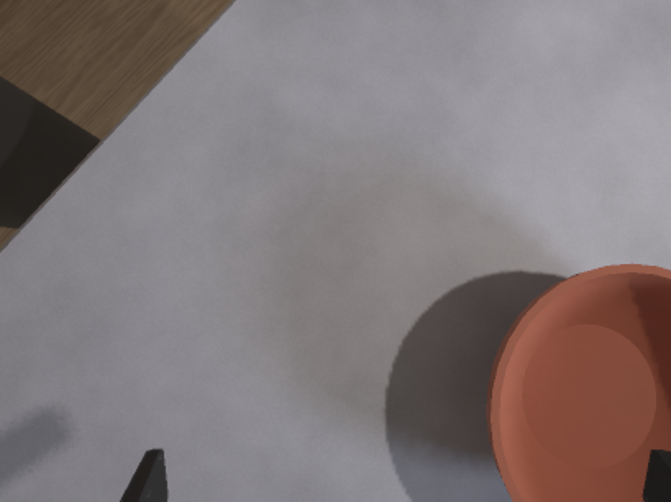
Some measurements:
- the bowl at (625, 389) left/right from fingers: right: 103 millimetres
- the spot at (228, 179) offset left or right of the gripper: left: 56 millimetres
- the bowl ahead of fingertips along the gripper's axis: 125 millimetres
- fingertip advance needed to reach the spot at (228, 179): 151 millimetres
